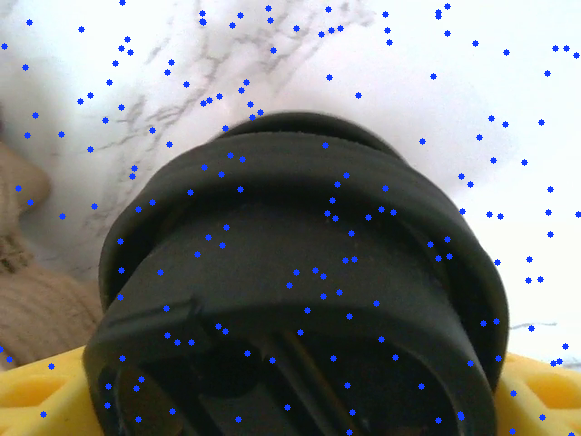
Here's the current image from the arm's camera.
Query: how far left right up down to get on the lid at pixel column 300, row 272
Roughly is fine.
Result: right 1 millimeter, up 42 millimeters
